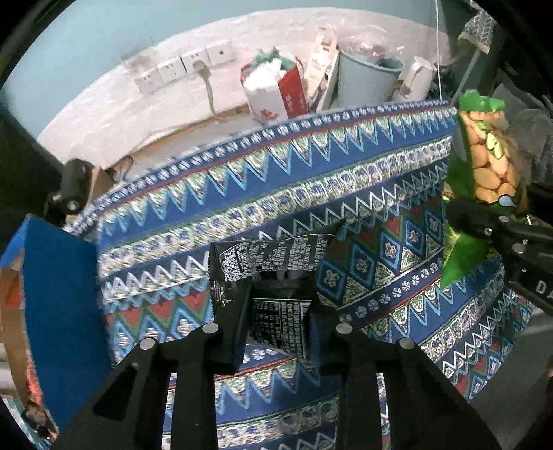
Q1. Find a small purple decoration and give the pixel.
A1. I can't spot any small purple decoration.

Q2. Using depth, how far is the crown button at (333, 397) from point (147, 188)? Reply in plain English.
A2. This image doesn't seem to have a crown button in it.

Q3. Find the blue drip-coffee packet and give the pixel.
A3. There isn't a blue drip-coffee packet in this view.

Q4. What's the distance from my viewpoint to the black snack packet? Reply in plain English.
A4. Depth: 11.0 cm.

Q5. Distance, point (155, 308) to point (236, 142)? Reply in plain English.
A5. roughly 18.6 cm

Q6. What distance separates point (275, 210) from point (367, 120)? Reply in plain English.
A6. Roughly 16.0 cm.

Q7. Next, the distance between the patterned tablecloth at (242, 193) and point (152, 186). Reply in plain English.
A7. Looks like 10.4 cm.

